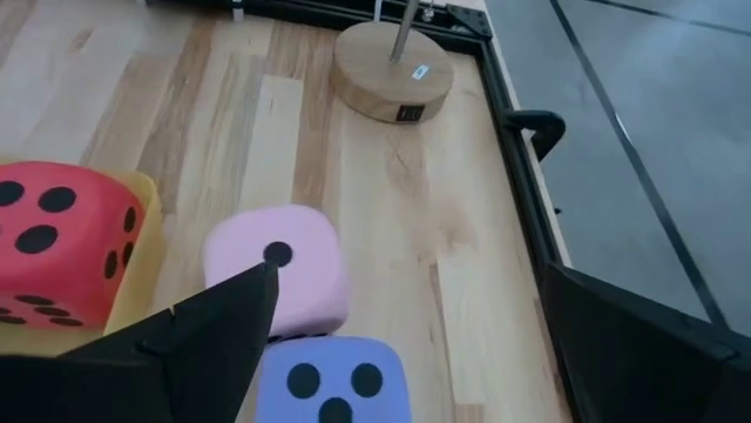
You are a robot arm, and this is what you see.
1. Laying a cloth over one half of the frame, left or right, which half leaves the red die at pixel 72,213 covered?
left
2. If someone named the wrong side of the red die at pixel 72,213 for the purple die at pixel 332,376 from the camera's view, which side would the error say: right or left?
left
